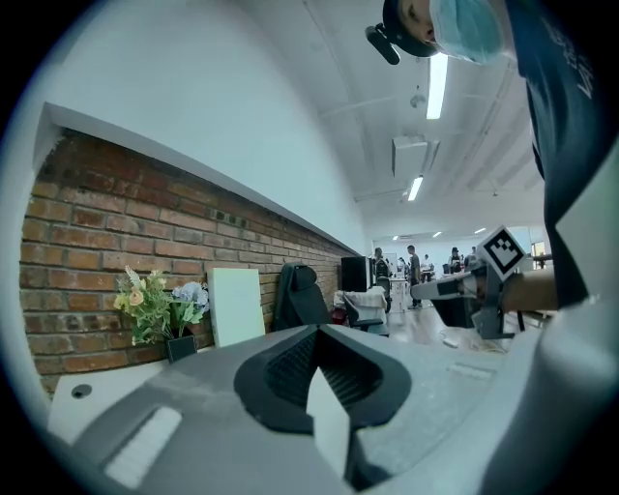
The distance from the camera to the folder at (x=237, y=305) is 0.542 m.
A straight line from the spot at pixel (x=372, y=240) to the folder at (x=237, y=305) would be 4.425 m long.
The z-distance from the camera to the spot at pixel (x=196, y=300) is 0.386 m.
The depth at the spot at pixel (x=299, y=130) is 1.012 m.
